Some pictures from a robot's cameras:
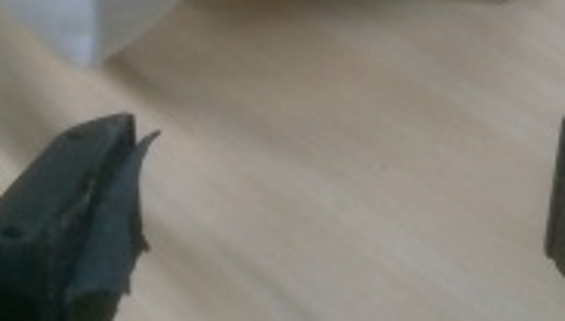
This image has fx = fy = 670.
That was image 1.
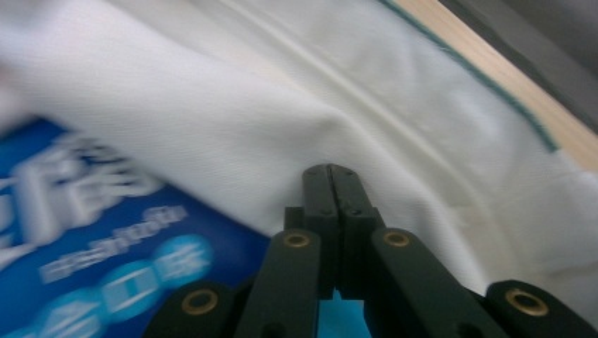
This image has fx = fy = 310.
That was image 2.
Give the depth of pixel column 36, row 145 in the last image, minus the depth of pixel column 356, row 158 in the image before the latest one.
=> -3.3 in
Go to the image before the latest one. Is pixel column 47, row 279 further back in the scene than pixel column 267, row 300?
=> No
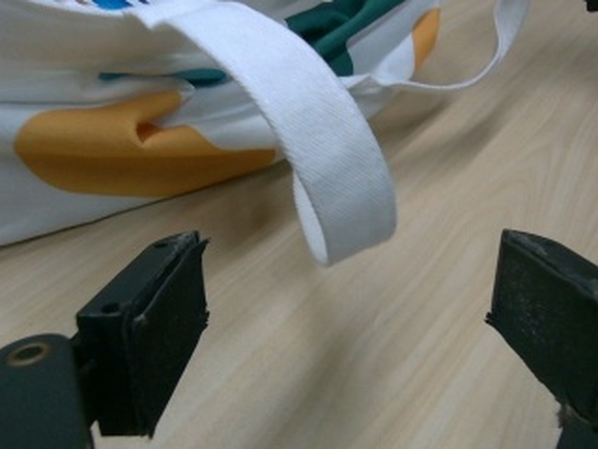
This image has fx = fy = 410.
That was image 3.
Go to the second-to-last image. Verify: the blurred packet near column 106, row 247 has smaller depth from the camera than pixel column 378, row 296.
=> No
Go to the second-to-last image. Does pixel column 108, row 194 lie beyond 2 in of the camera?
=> Yes
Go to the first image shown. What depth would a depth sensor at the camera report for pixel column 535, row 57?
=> 8.1 in
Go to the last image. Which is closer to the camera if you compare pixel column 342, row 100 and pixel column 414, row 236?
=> Pixel column 342, row 100
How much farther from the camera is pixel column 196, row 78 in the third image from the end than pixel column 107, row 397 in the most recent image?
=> 5.5 in
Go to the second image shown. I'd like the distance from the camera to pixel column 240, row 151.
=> 3.7 in
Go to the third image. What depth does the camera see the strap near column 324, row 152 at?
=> 3.9 in
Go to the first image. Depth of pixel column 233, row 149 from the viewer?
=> 7.6 in
